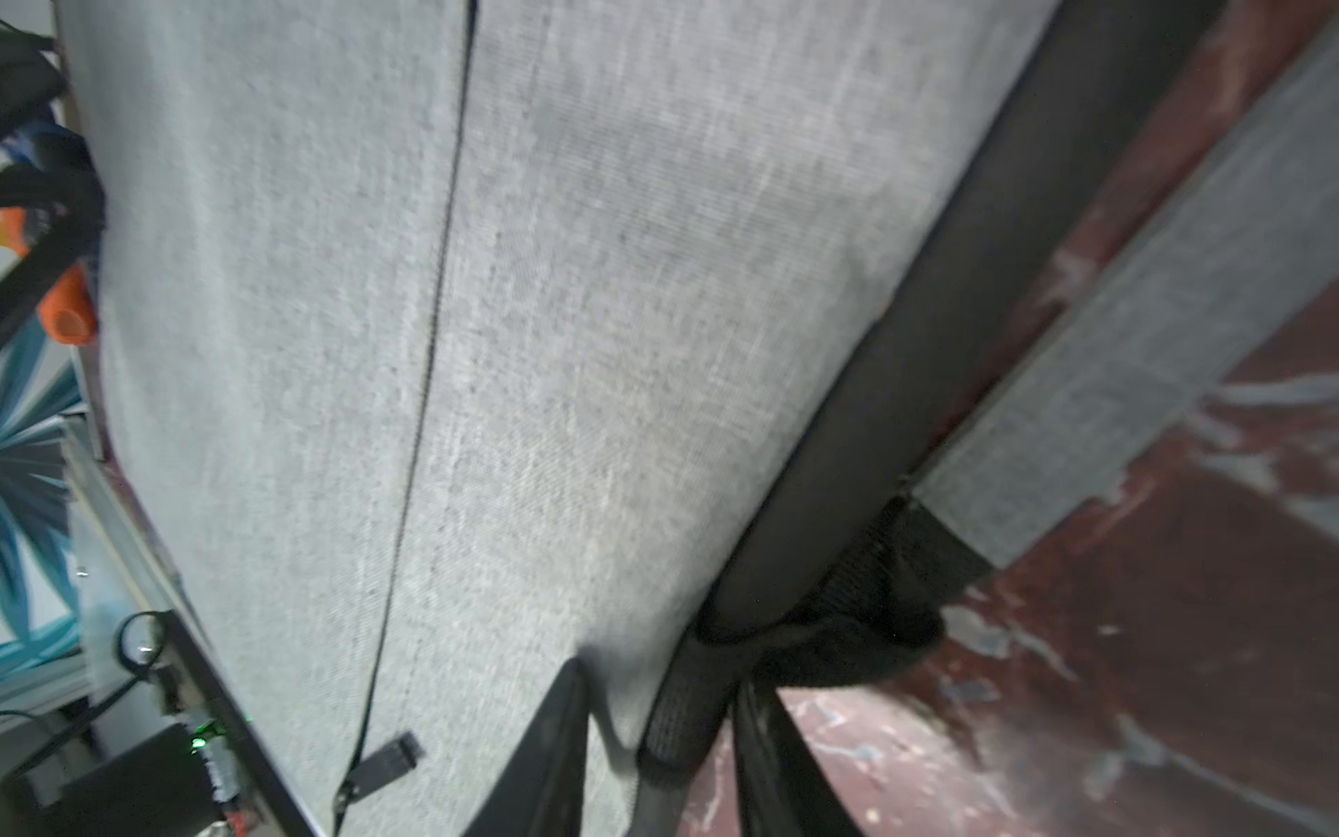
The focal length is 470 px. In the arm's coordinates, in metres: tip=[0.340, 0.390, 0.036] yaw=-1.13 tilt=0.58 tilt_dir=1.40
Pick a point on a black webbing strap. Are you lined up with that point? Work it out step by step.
Black webbing strap: pixel (820, 612)
Going straight down, the gripper lands at: (662, 681)
Error right in the image ~ 0.028 m
Error up in the image ~ 0.015 m
Image right, in the arm's axes = (cos(yaw), sin(yaw)) = (cos(-1.13), sin(-1.13)) = (0.427, -0.904)
Image up, in the arm's axes = (-sin(yaw), cos(yaw)) = (0.904, 0.427)
Move = error right * image right + error up * image up = 0.028 * (0.427, -0.904) + 0.015 * (0.904, 0.427) = (0.026, -0.019) m
Target = tip + move = (0.340, 0.390) + (0.026, -0.019) = (0.366, 0.371) m
Length of the move = sqrt(0.026**2 + (-0.019)**2) = 0.032 m
Lined up (within 0.02 m)? 0.032 >= 0.02, so no
